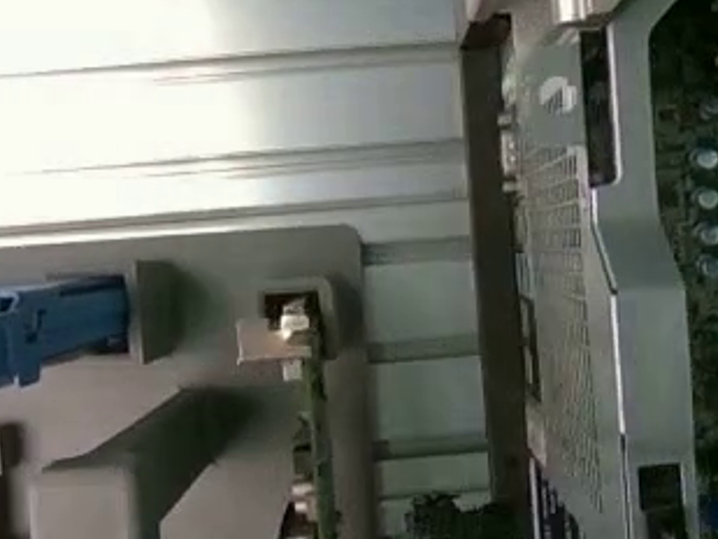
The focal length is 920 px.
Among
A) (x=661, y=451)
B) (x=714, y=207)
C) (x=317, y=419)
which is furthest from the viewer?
(x=714, y=207)

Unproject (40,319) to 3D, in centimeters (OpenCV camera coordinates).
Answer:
(-8.6, 1.4, 25.3)

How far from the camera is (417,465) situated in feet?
1.226

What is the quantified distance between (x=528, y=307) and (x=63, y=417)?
0.189 metres

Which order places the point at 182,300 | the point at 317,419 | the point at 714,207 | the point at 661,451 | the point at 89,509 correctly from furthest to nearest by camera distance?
the point at 182,300 → the point at 714,207 → the point at 317,419 → the point at 89,509 → the point at 661,451

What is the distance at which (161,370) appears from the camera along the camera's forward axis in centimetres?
37.1

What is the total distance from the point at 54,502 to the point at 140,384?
0.141m

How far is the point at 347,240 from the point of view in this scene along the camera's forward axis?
1.204 feet

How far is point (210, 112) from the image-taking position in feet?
1.220

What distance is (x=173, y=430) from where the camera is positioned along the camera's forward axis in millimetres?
301

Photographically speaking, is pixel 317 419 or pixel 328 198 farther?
pixel 328 198

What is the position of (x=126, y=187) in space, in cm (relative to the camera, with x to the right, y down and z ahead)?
(-9.3, -3.3, 37.5)

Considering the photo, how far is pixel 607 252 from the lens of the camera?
208 millimetres

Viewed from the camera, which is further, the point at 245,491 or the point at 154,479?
the point at 245,491

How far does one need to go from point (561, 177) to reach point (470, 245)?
12.2 centimetres

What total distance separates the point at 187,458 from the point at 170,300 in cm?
7.4

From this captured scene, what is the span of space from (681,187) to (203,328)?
19.6 cm

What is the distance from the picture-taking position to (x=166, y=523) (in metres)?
0.373

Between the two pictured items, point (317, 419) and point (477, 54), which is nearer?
point (317, 419)

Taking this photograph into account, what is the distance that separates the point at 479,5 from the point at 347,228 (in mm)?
110

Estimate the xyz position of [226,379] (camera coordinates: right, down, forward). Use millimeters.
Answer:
(-53, 44, 370)

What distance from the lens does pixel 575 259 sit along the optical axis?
0.775 ft

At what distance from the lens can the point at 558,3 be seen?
0.210m
